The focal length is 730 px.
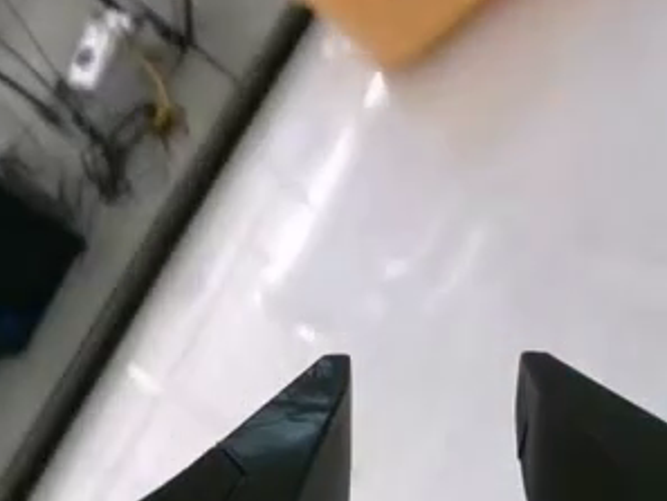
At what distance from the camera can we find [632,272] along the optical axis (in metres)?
0.289

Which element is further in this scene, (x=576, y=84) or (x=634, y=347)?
(x=576, y=84)

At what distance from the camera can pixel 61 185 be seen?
2.823m

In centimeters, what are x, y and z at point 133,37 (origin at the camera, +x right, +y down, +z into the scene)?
(-79.1, -84.5, 292.8)

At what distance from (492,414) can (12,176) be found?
244.9 cm

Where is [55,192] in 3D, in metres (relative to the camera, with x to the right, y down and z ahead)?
(-1.060, -0.221, 2.812)

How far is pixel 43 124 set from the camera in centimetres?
321.0

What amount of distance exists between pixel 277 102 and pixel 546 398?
463mm

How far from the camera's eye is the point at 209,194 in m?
0.519

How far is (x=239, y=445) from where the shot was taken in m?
0.075

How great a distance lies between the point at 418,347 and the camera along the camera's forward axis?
13.25 inches

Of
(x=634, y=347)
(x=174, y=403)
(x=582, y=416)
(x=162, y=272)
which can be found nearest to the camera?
(x=582, y=416)

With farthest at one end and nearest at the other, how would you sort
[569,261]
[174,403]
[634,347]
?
[174,403]
[569,261]
[634,347]

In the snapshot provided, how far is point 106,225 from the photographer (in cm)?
252.0

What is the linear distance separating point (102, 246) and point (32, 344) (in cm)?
39.4

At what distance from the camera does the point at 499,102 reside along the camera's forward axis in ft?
1.274

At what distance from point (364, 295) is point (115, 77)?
2.845 metres

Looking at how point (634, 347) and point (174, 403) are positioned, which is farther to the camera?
point (174, 403)

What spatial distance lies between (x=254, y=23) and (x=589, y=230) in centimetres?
246.2

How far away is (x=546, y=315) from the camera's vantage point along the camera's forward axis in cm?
30.3

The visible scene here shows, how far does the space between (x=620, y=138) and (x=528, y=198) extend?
0.160ft

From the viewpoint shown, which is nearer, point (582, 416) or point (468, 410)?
point (582, 416)

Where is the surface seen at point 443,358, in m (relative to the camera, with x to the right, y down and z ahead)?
(0.049, 0.048, 0.324)
